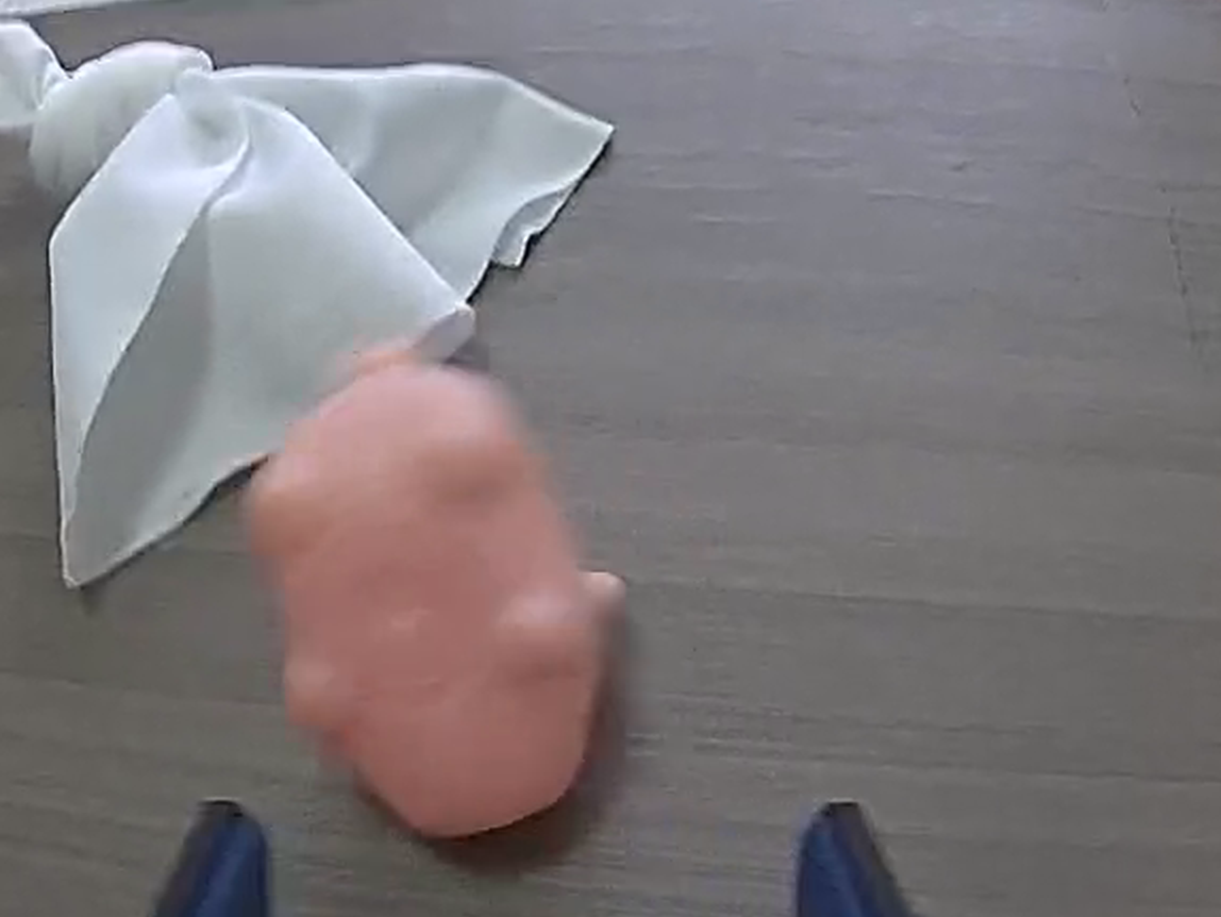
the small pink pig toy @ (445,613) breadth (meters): 0.03
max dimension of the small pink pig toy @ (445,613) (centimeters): 5
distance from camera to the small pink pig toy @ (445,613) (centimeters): 13
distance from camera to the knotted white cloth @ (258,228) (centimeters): 18
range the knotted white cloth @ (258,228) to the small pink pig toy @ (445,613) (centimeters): 8
